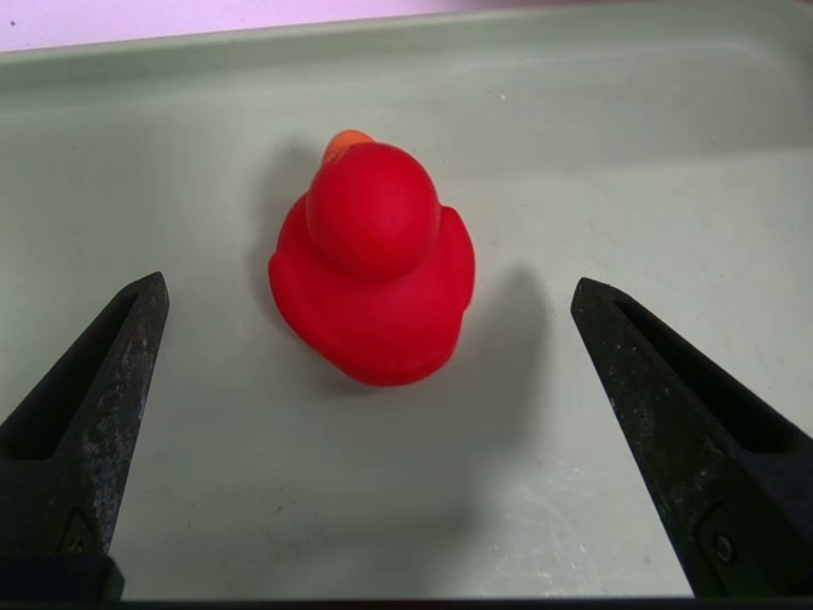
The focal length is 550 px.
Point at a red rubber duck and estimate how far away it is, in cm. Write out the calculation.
Pixel: (371, 268)
Opposite edges: (326, 359), (430, 179)
Size in pixels = √((430 − 326)² + (359 − 179)²) = 208 px
True size ≈ 4.4 cm
Distance = focal length × true size ÷ size in pixels = 550 × 4.4 ÷ 208 = 11.6 cm
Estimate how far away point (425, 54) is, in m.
0.151
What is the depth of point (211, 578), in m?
0.130
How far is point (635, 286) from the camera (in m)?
0.146
